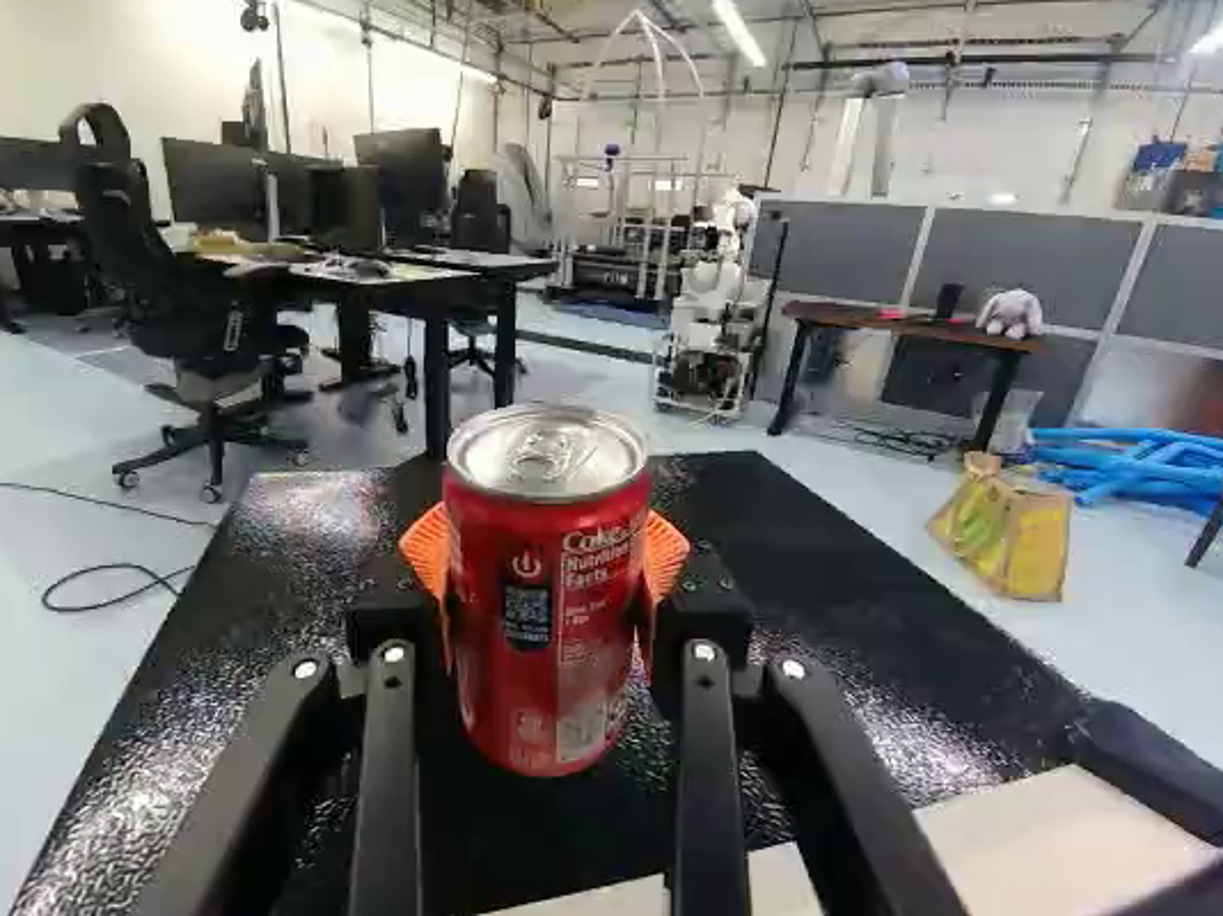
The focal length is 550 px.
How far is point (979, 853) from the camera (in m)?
0.201
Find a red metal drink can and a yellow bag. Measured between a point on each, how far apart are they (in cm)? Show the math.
Red metal drink can: at (548, 484), depth ≈ 13.2 cm
Yellow bag: at (1006, 525), depth ≈ 171.2 cm
Difference across the image ≈ 147.7 cm
Depth difference = 171.2 - 13.2 = 158.0 cm
Straight-line distance = sqrt(difference across the image^2 + depth difference^2) = sqrt(147.7^2 + 158.0^2) = 216.3 cm
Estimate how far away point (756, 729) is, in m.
0.117
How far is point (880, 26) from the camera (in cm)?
594.1
